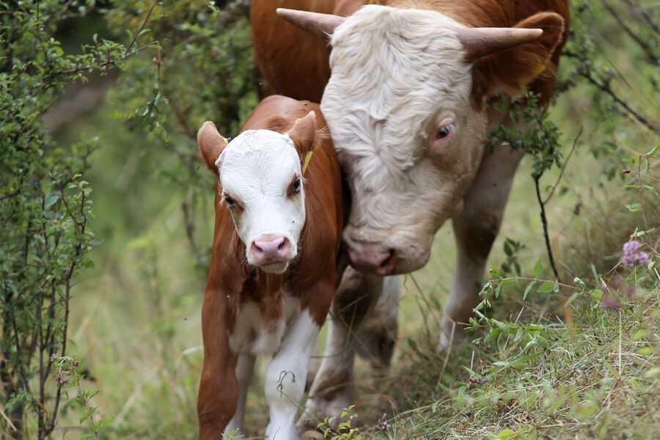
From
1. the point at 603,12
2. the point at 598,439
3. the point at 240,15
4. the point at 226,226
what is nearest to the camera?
the point at 598,439

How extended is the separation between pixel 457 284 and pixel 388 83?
2.62m

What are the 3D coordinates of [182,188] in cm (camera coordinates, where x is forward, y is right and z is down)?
(1135, -110, -23)

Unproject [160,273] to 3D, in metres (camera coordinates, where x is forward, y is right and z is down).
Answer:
(14.20, -1.58, 0.49)

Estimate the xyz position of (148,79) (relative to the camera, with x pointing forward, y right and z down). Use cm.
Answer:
(1044, -124, -96)

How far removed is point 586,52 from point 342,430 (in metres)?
3.36

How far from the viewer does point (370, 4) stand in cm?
827

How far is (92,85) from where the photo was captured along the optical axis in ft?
75.0

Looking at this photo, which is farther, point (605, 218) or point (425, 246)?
point (605, 218)

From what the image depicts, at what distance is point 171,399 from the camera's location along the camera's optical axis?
11.3 metres

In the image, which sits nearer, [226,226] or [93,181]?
[226,226]

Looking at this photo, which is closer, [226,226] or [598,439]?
[598,439]

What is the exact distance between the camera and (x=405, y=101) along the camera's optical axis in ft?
23.9

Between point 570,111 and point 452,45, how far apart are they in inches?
425

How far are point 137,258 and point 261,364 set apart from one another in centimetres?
488

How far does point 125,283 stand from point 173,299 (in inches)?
113

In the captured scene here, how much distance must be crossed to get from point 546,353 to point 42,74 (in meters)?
2.76

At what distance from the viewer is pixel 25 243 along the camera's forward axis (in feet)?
24.7

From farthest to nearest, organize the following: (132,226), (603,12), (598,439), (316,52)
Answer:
(132,226) → (603,12) → (316,52) → (598,439)

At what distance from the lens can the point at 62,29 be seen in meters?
20.7

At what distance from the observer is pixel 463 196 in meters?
8.22

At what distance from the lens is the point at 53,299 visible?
24.7ft

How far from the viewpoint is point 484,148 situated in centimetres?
819
